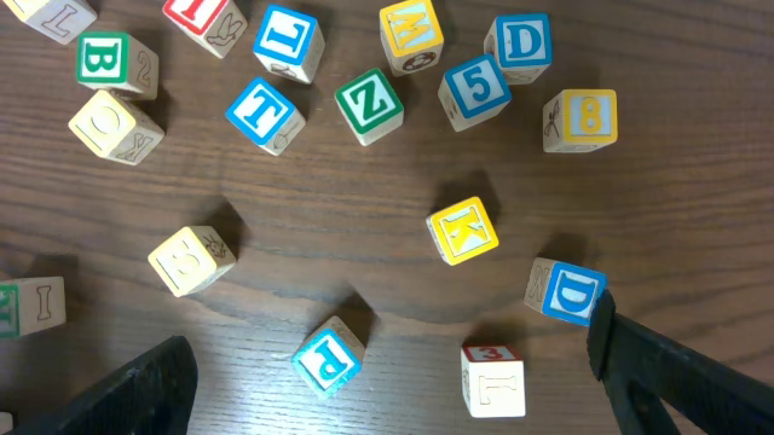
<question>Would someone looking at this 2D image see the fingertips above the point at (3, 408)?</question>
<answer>yes</answer>
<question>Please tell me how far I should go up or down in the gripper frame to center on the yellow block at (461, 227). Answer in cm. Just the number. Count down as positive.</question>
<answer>2.5</answer>
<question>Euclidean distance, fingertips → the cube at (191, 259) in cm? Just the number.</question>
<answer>16.5</answer>
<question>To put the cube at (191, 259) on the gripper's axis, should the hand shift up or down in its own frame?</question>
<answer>down</answer>
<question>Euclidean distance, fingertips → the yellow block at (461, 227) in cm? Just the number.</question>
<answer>13.3</answer>
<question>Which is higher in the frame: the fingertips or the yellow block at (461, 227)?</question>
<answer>the yellow block at (461, 227)</answer>
